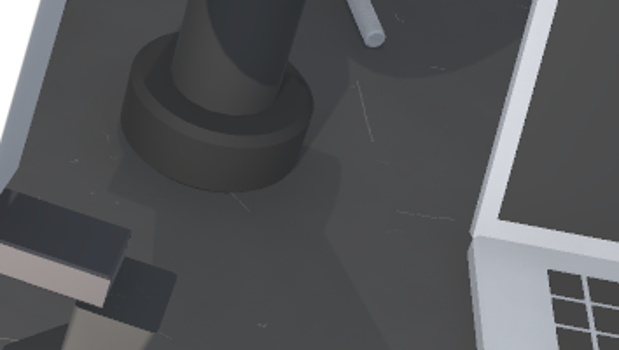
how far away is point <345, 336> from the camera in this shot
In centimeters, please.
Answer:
81.4 centimetres or so.
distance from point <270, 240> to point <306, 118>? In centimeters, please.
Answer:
6.3 centimetres
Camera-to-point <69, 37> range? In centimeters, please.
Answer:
It's about 93.1 centimetres away.
